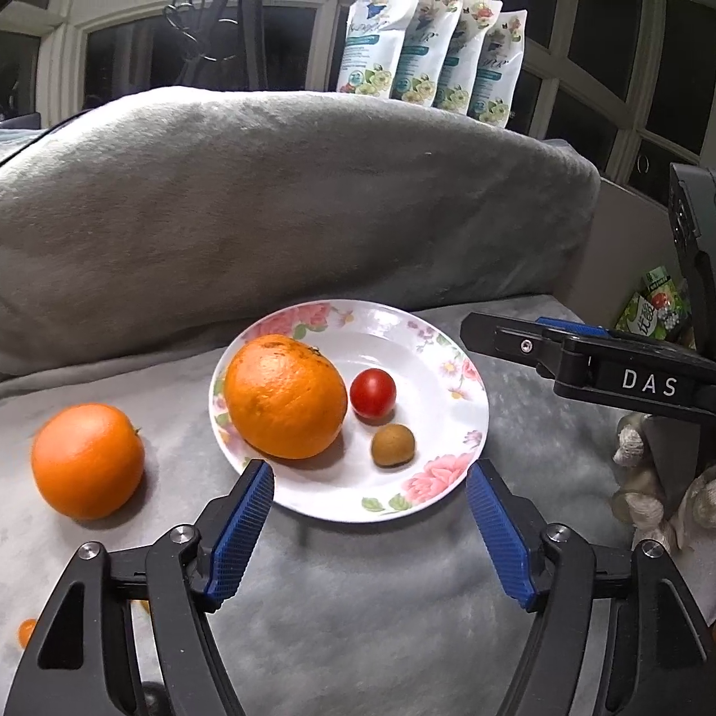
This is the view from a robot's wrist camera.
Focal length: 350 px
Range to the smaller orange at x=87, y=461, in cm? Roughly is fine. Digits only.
13

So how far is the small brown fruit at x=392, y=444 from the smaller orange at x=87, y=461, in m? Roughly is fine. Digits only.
0.17

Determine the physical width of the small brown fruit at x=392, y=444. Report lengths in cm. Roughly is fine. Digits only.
3

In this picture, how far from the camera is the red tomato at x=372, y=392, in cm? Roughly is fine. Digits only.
21

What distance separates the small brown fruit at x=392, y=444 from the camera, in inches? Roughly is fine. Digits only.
8

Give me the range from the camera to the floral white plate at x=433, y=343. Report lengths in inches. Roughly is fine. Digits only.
10

